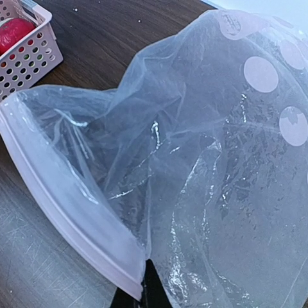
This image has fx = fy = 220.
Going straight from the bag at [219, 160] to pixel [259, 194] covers 61 mm.
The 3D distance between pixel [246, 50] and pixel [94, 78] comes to 234 mm.
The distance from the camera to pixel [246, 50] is 293 mm.
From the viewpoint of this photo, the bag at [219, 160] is 240 mm away.
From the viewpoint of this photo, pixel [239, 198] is 225 mm away.
